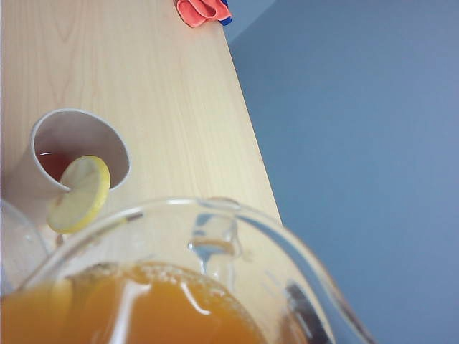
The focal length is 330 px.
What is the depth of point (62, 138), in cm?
28.0
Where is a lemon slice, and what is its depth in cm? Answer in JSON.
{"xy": [75, 208], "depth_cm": 22.0}
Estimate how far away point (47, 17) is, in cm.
40.6
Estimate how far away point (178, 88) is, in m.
0.551
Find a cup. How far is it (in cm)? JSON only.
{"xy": [69, 134], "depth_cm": 27.8}
